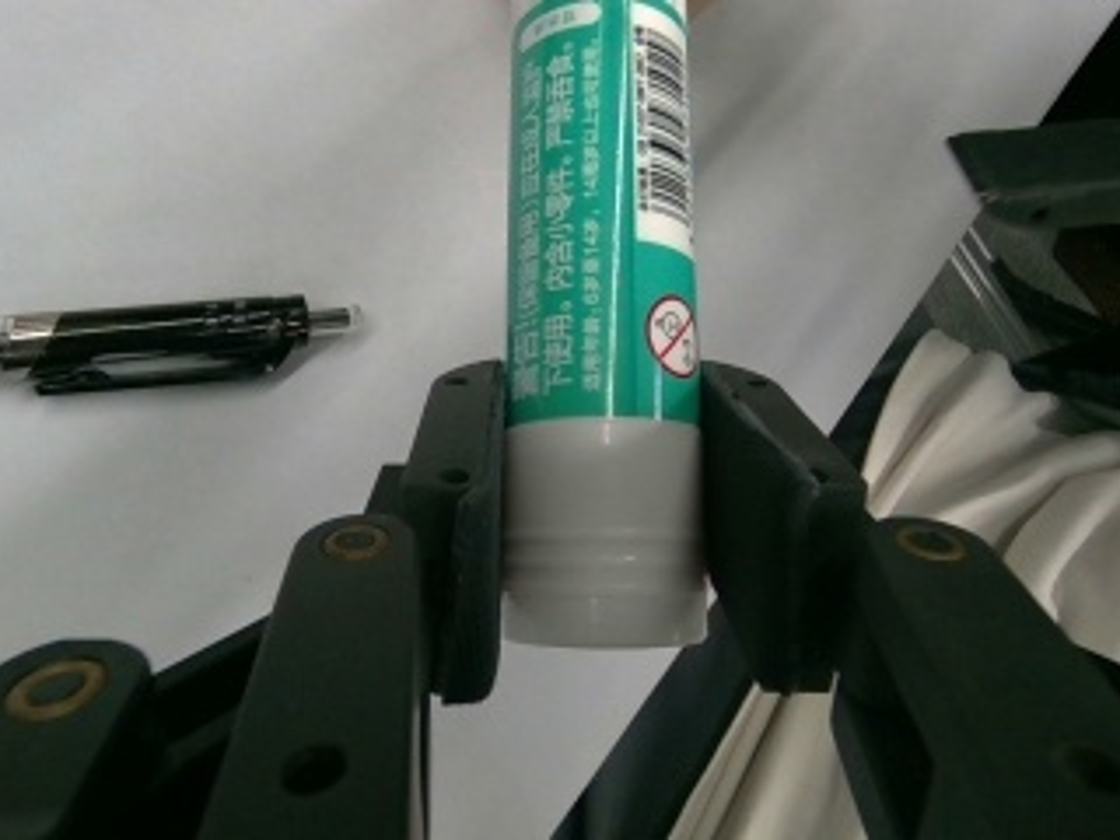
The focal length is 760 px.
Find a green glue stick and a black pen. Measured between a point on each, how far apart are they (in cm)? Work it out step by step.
Green glue stick: at (603, 568), depth ~ 8.8 cm
Black pen: at (208, 341), depth ~ 14.7 cm
Difference in the image plane ~ 7.9 cm
Depth difference = 14.7 - 8.8 = 5.9 cm
Total distance = sqrt(difference in the image plane**2 + depth difference**2) = sqrt(7.9**2 + 5.9**2) = 9.9 cm
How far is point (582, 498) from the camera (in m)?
0.09
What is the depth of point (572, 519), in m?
0.09
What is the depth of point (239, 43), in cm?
16.1
